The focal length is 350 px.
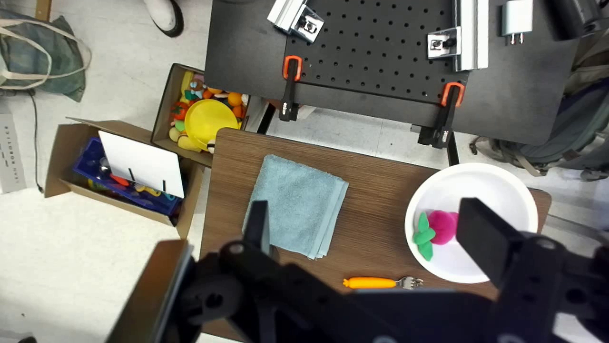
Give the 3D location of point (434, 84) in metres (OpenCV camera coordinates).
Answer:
(0.214, -0.146, 0.580)

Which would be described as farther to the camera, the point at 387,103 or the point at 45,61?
the point at 45,61

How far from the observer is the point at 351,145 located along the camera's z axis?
4.315 ft

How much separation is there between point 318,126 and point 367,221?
0.71 m

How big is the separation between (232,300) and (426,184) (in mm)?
496

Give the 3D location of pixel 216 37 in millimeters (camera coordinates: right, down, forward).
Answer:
(-160, -243, 629)

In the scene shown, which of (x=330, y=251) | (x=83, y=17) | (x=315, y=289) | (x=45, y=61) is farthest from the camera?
(x=83, y=17)

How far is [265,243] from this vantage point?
135 mm

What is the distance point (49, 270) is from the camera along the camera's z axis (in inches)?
61.91

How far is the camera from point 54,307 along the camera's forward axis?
160.3 cm

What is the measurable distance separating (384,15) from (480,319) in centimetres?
57.9

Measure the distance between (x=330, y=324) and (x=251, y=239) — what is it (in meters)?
0.06

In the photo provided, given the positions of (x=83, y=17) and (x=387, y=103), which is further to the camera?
(x=83, y=17)

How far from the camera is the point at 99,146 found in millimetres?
1264

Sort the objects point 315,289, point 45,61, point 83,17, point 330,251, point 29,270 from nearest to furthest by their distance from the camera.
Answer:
point 315,289
point 330,251
point 45,61
point 83,17
point 29,270

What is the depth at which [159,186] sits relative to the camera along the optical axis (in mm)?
1289

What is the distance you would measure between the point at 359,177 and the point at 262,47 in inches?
11.46

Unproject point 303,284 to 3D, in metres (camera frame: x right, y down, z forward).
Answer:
(-0.001, 0.029, 0.089)

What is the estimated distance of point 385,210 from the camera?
2.113 ft

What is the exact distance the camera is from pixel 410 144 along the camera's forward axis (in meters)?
1.29

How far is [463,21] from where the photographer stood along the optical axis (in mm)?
539

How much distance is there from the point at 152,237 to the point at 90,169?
381 mm

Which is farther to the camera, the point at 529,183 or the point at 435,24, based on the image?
the point at 529,183
